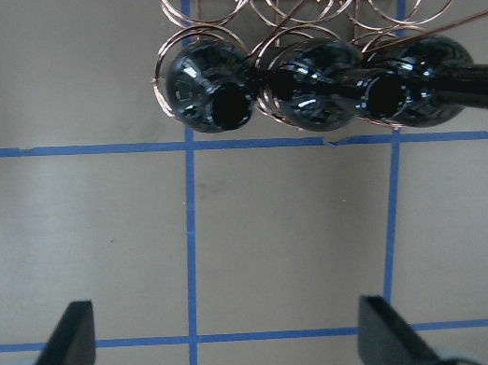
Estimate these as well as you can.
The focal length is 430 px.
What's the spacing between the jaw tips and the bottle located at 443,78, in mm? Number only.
234
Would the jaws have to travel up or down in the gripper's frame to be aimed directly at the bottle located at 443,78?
up
